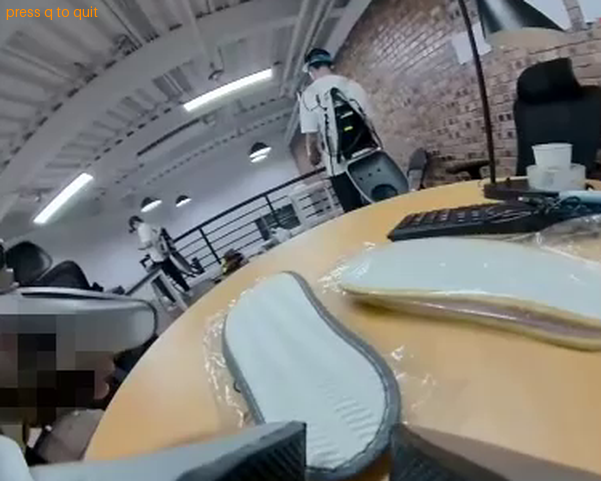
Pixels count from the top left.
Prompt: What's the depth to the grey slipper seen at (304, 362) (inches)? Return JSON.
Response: {"answer_in": 6.0}

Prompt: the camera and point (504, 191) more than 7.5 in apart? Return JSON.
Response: {"answer": true}

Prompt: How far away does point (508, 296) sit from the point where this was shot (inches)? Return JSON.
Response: {"answer_in": 4.9}

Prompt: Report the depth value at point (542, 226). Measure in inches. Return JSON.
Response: {"answer_in": 7.2}

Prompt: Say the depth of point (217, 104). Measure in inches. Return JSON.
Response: {"answer_in": 170.1}

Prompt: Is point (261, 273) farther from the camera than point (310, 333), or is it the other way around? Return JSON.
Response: {"answer": "point (261, 273)"}

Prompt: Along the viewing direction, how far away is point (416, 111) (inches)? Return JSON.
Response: {"answer_in": 84.2}

